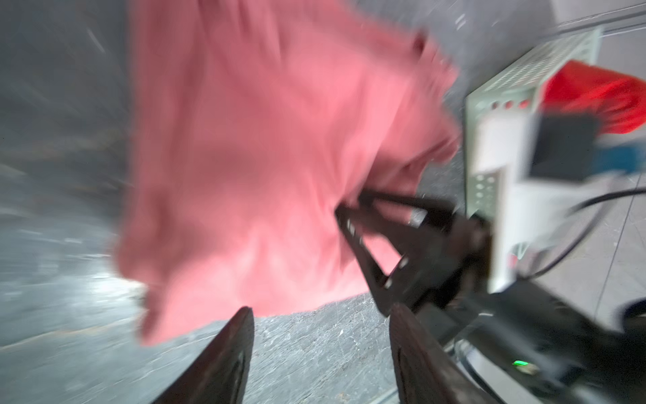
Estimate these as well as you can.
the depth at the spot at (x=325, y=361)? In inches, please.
About 9.9 in.
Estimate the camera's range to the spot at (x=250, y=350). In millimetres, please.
About 96 mm.
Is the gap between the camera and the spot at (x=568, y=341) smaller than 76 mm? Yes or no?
No.
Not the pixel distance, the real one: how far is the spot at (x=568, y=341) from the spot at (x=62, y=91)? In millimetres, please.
About 290 mm.
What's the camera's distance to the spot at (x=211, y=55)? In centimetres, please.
About 12.5 cm.
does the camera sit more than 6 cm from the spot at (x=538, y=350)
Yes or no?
Yes.
